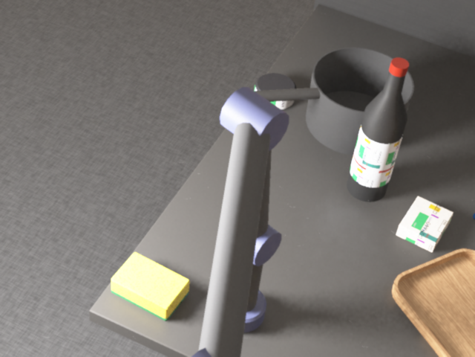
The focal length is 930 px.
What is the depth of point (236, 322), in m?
1.037
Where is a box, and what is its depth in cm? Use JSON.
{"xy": [424, 224], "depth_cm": 168.9}
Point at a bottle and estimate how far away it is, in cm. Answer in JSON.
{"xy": [379, 137], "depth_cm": 163.9}
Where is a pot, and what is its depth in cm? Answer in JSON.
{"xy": [346, 88], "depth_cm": 196.5}
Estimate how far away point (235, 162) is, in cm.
115.0
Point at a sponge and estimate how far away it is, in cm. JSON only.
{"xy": [150, 286], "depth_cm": 152.6}
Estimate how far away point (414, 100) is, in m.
1.976
